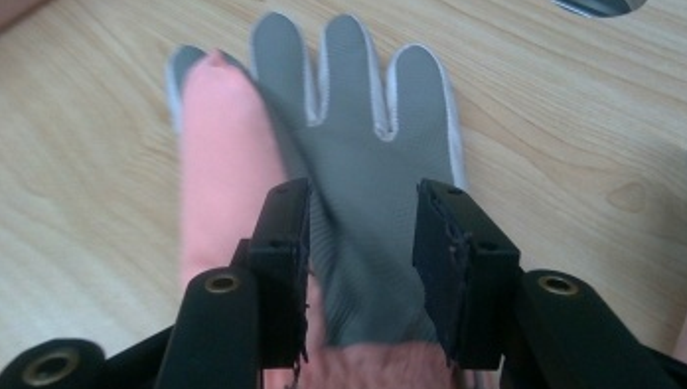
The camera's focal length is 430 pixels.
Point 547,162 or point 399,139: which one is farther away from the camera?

Point 547,162.

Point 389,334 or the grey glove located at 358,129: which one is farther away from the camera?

The grey glove located at 358,129.

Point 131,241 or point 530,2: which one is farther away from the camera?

Point 530,2.

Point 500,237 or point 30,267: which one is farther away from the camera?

Point 30,267.

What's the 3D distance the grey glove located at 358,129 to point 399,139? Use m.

0.015 m.

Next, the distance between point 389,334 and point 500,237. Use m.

0.034 m.

